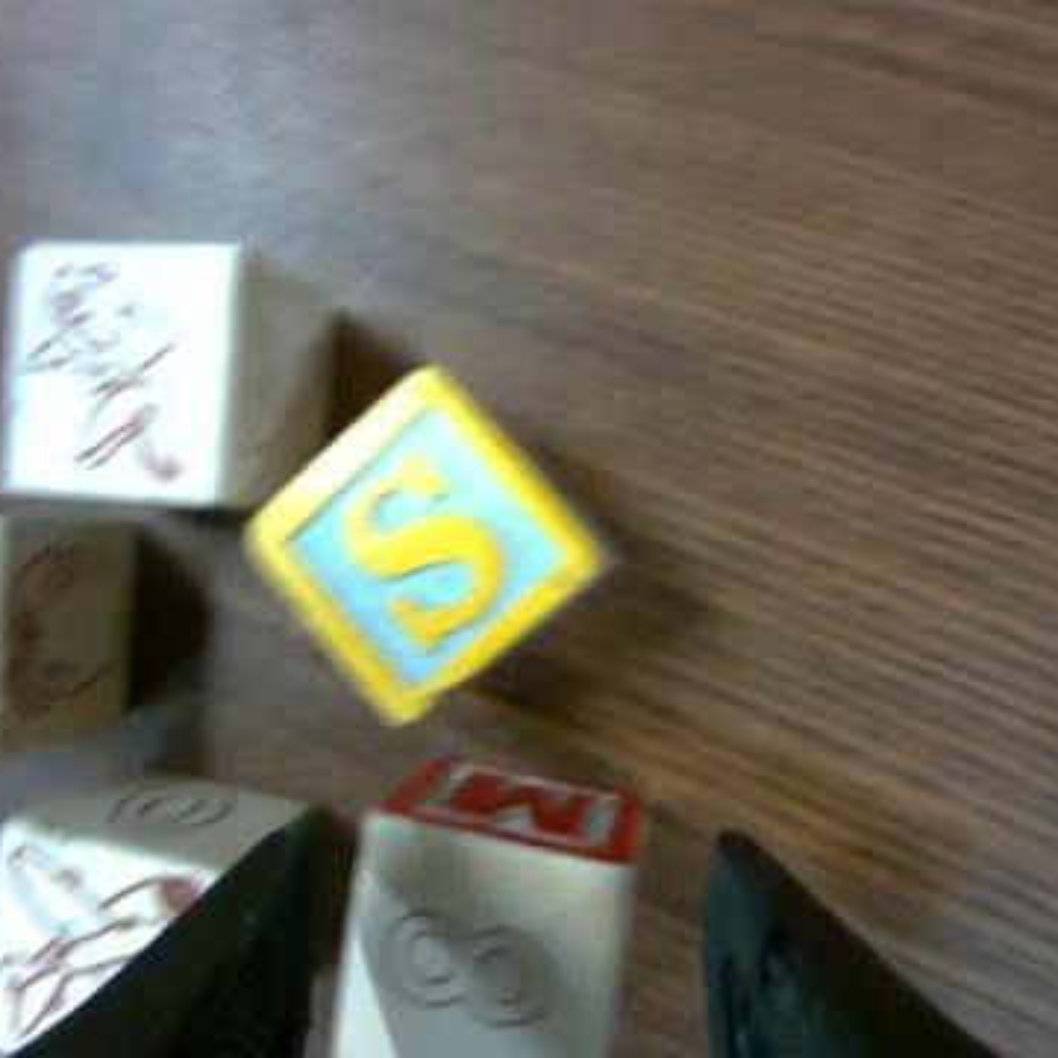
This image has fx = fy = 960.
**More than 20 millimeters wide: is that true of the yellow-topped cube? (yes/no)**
Yes.

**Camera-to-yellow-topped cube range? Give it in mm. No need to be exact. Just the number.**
106

